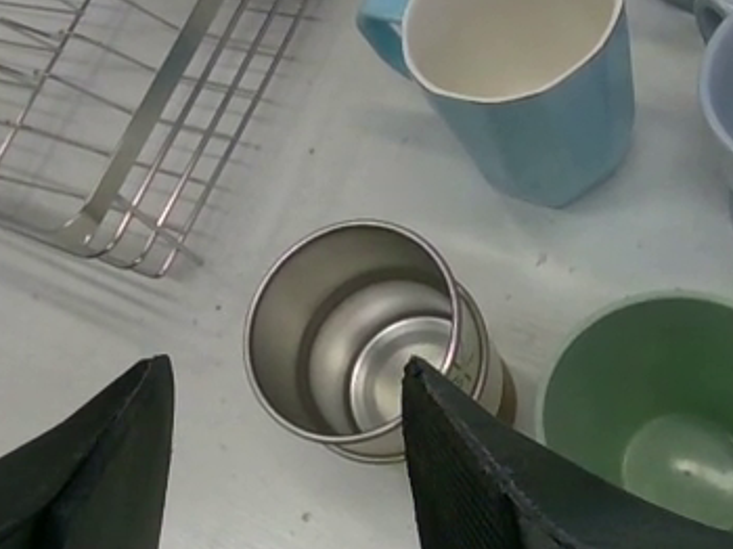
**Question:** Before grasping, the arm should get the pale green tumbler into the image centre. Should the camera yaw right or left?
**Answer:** right

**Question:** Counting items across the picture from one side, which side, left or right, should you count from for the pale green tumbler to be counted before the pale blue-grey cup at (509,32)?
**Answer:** right

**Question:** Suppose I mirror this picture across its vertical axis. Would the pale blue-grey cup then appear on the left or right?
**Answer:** left

